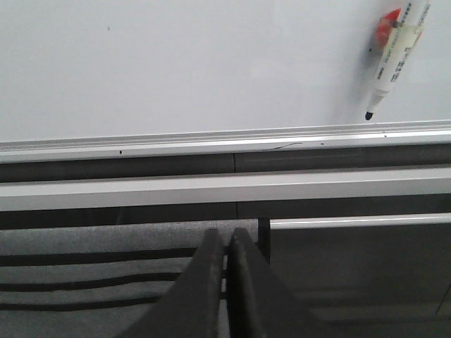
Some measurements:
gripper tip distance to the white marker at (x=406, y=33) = 0.187 m
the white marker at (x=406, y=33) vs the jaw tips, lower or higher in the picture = higher
